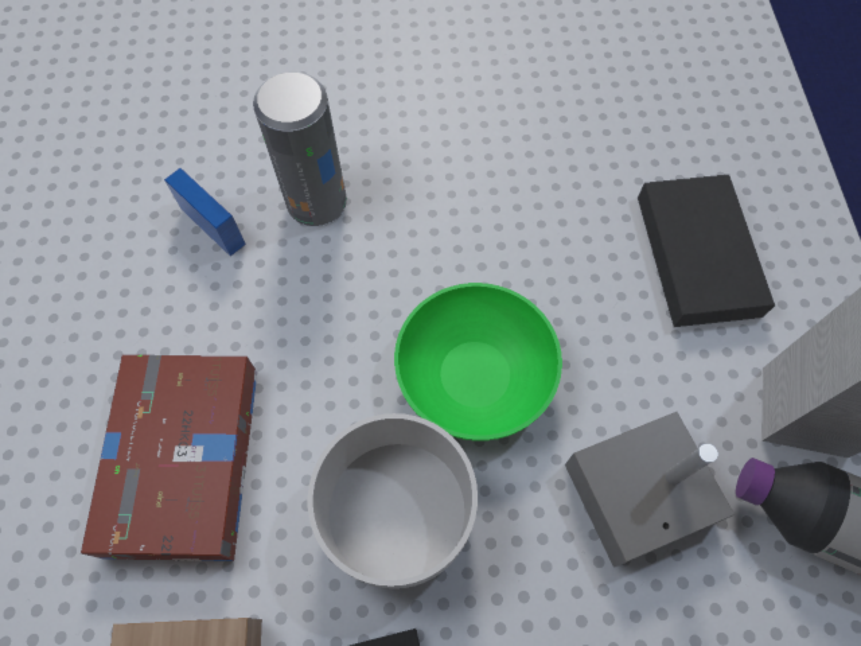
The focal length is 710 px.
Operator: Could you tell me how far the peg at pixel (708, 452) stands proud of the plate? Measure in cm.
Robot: 6.9
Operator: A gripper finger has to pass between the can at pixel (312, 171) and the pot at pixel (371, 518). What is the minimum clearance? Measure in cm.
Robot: 19.6
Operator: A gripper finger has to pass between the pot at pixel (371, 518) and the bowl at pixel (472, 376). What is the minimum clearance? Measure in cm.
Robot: 0.6
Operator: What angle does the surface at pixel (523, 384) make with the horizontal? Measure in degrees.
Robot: 33
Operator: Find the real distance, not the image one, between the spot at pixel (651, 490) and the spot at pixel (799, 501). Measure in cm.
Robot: 9.4
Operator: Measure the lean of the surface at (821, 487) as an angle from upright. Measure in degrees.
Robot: 57
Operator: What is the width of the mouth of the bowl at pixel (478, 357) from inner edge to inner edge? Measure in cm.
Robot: 11.8
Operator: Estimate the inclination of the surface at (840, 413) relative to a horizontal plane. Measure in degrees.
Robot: 90
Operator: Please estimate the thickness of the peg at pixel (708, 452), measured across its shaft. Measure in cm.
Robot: 1.1
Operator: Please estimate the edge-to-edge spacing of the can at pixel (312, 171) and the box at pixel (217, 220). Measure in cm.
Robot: 4.5
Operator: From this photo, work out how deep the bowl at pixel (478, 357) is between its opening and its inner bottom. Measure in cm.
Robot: 3.6
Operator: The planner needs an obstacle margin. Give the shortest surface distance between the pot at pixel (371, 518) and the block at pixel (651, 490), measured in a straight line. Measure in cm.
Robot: 7.5
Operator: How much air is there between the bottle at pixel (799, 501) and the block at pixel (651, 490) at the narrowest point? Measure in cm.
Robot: 1.2
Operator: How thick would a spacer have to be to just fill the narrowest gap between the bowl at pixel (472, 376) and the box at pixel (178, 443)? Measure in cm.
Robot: 11.0
